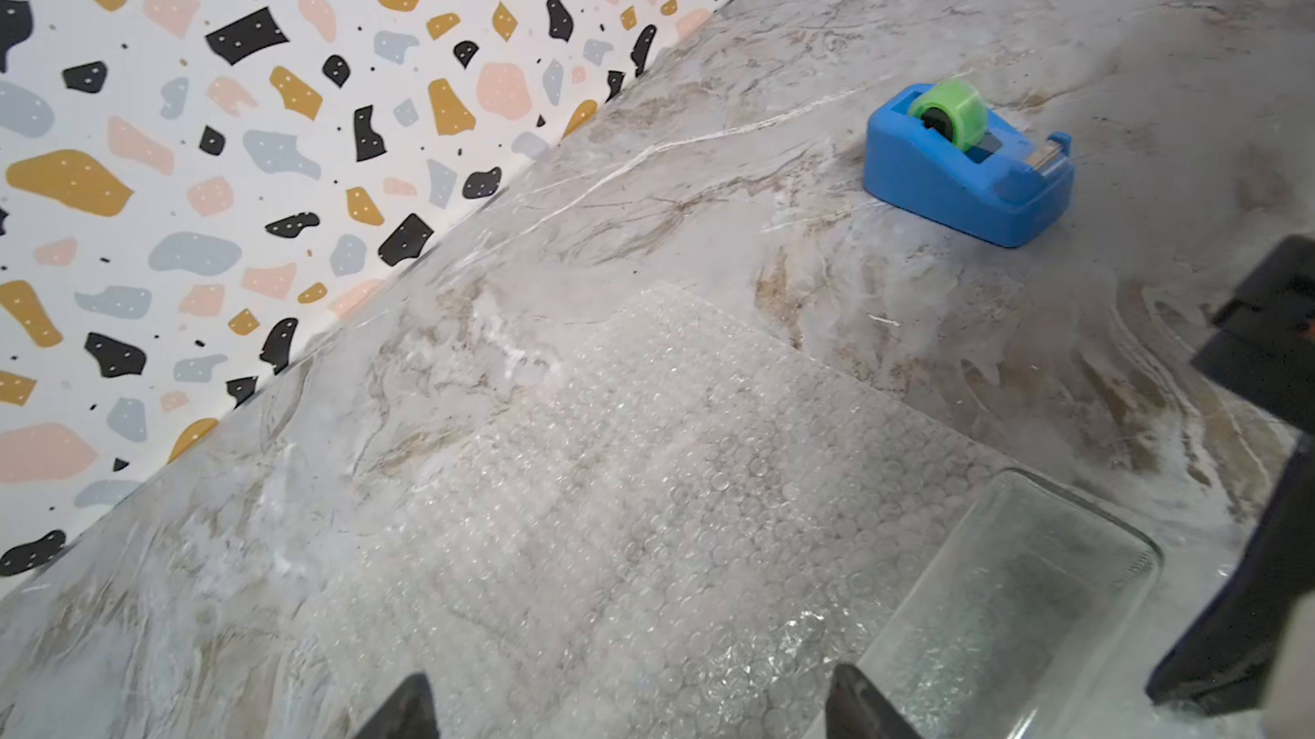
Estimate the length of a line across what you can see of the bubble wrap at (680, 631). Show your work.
Actual size ≈ 25.0 cm
Edges: (452, 460), (806, 725)
Size in the image = √((806 − 452)² + (725 − 460)²) = 442 px
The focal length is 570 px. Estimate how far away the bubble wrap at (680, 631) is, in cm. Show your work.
Depth = focal length × actual size ÷ size in the image = 570 × 25.0 ÷ 442 = 32.2 cm
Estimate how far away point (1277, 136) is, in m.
0.324
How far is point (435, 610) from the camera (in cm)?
31.6
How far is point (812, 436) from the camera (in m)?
0.304
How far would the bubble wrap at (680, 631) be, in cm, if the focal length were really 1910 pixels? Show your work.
Depth = focal length × actual size ÷ size in the image = 1910 × 25.0 ÷ 442 = 108.0 cm
